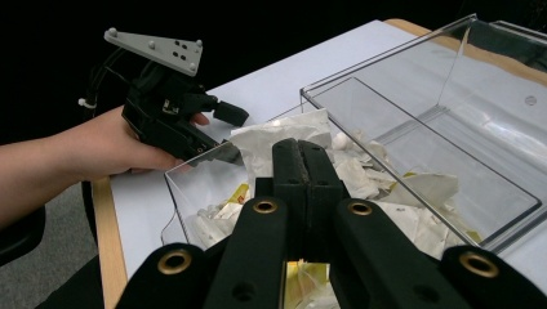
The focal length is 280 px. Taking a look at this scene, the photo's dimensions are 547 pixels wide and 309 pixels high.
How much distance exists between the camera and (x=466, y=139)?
0.298 metres

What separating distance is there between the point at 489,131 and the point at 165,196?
35.4 centimetres

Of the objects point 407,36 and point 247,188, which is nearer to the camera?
point 247,188

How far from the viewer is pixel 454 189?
168 millimetres

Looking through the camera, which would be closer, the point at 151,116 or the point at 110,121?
the point at 151,116

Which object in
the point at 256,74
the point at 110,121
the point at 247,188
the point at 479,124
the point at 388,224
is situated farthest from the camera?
the point at 256,74

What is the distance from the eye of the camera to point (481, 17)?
124.6cm

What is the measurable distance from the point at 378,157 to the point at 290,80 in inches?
11.03

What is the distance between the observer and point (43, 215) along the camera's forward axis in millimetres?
321

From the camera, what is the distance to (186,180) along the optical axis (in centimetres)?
21.4

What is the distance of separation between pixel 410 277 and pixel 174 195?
0.522 ft

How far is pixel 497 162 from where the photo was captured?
275mm

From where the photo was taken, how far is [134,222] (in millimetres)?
291

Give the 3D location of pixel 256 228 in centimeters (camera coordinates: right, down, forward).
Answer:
(-0.4, 1.7, 6.4)

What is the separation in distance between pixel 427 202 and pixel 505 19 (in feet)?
4.963

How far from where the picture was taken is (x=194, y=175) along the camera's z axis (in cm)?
21.9

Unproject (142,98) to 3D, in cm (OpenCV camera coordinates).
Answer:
(-12.1, -5.2, 25.9)
